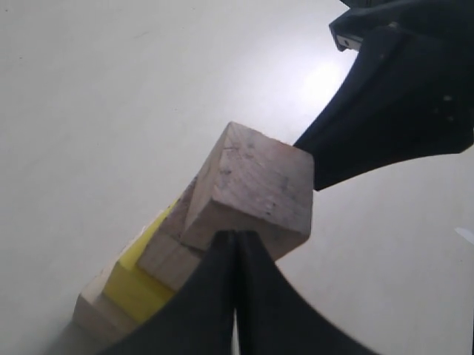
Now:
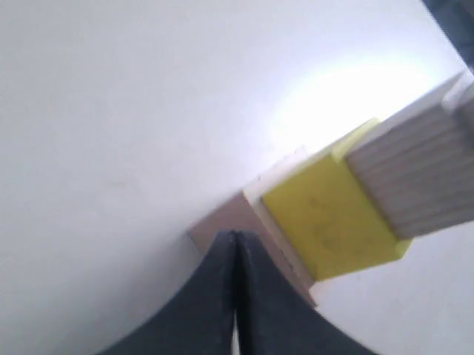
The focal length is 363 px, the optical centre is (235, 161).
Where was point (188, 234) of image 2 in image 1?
[73, 323]
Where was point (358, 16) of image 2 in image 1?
[235, 17]
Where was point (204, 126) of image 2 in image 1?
[75, 204]
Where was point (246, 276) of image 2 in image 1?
on the gripper
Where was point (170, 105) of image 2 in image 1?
[31, 197]
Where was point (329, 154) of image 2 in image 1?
[117, 263]
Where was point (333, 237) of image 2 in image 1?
hidden
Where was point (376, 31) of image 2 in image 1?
[258, 25]
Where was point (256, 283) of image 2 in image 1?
on the gripper
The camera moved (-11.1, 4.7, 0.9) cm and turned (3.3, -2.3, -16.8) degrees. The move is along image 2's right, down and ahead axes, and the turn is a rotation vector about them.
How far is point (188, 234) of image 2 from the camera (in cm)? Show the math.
In image 1: (73, 323)
Lens distortion: small
Without the rotation = (73, 323) rotated by (-3.3, 2.3, 16.8) degrees = (44, 292)
Parallax in x = 44 − 188 = -144 px
Pixels from centre = 44 − 235 = -191 px
Depth = (focal length × move right − pixels from centre × move ahead) / parallax = (363 × (-11.1) − (-191) × 0.9) / (-144) = (-4029.3 − (-171.9)) / (-144) = -3857.4 / (-144) = 26.8 cm
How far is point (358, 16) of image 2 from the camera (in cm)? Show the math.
In image 1: (235, 17)
Lens distortion: small
Without the rotation = (235, 17) rotated by (-3.3, 2.3, 16.8) degrees = (287, 48)
Parallax in x = 287 − 358 = -71 px
Pixels from centre = 287 − 235 = 52 px
Depth = (focal length × move right − pixels from centre × move ahead) / parallax = (363 × (-11.1) − 52 × 0.9) / (-71) = (-4029.3 − 46.8) / (-71) = -4076.1 / (-71) = 57.4 cm
